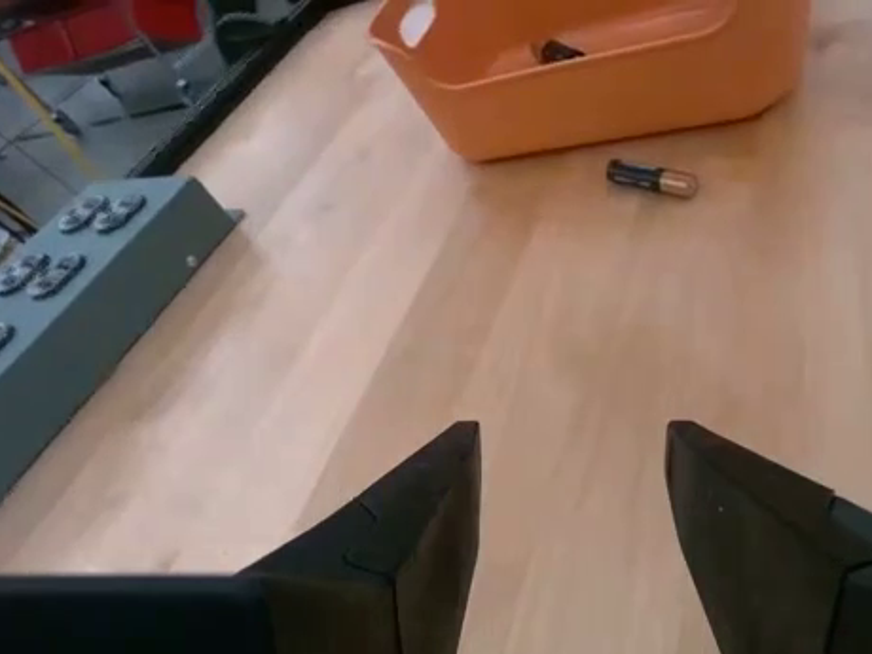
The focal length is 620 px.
If this image is rotated 90 degrees clockwise, would the small dark battery at <664, 181> end up above or below the gripper?
1: below
2: above
Answer:
1
Is the strip of image to the left of the small dark battery at <664, 181> wider than the strip to its right?
1: no
2: yes
Answer:
2
If the camera pans steadily, which direction, right or left, keeps the orange plastic tray at <690, 65> in view the longest?
1: right
2: left
Answer:
1
